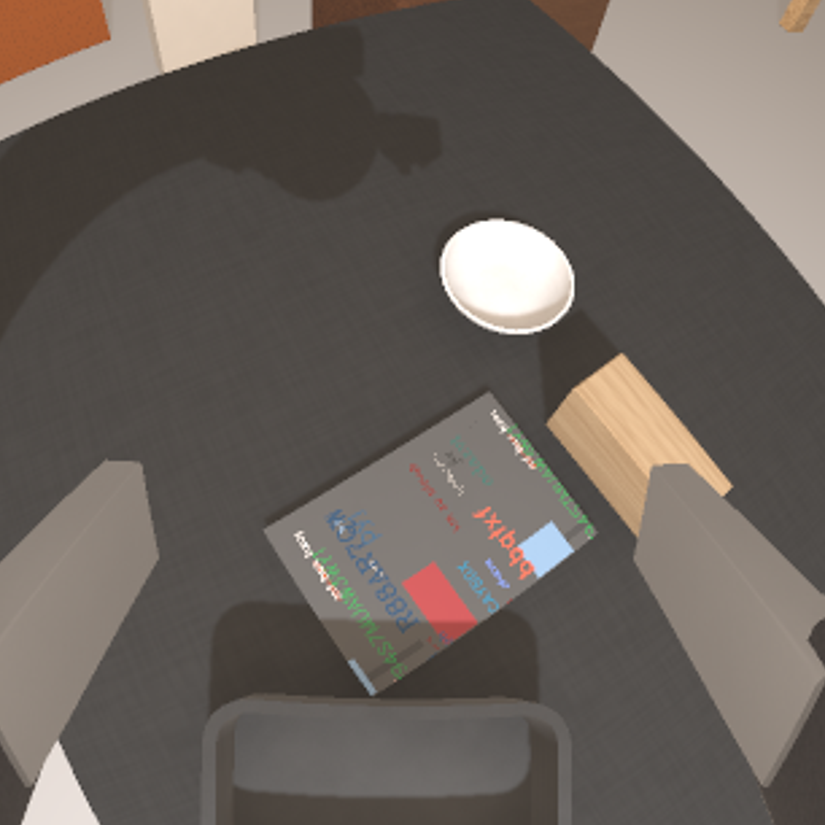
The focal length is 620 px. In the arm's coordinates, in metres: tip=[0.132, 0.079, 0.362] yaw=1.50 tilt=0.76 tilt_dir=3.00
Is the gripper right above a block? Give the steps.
Block: pixel (626, 438)
Where the gripper would land if lowered straight down: (363, 621)
Gap right in the picture: about 0.164 m
Gap up in the picture: about 0.107 m
Picture right, in the arm's axes = (cos(yaw), sin(yaw)) = (cos(1.50), sin(1.50)) = (0.071, 0.997)
Picture up, in the arm's axes = (-sin(yaw), cos(yaw)) = (-0.997, 0.071)
Move = gap right * picture right + gap up * picture up = 0.164 * (0.071, 0.997) + 0.107 * (-0.997, 0.071) = (-0.095, 0.171) m
New position = tip + move = (0.132, 0.079) + (-0.095, 0.171) = (0.037, 0.250) m
Length of the move = sqrt((-0.095)^2 + 0.171^2) = 0.196 m
Lined up (within 0.02 m)? 0.196 >= 0.02, so no
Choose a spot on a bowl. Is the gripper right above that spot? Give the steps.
Bowl: pixel (508, 276)
Where the gripper would land if lowered straight down: (363, 621)
Gap right in the picture: about 0.111 m
Gap up in the picture: about 0.270 m
Picture right, in the arm's axes = (cos(yaw), sin(yaw)) = (cos(1.50), sin(1.50)) = (0.071, 0.997)
Picture up, in the arm's axes = (-sin(yaw), cos(yaw)) = (-0.997, 0.071)
Move = gap right * picture right + gap up * picture up = 0.111 * (0.071, 0.997) + 0.270 * (-0.997, 0.071) = (-0.261, 0.130) m
New position = tip + move = (0.132, 0.079) + (-0.261, 0.130) = (-0.129, 0.209) m
Length of the move = sqrt((-0.261)^2 + 0.130^2) = 0.292 m
Lined up (within 0.02 m)? 0.292 >= 0.02, so no
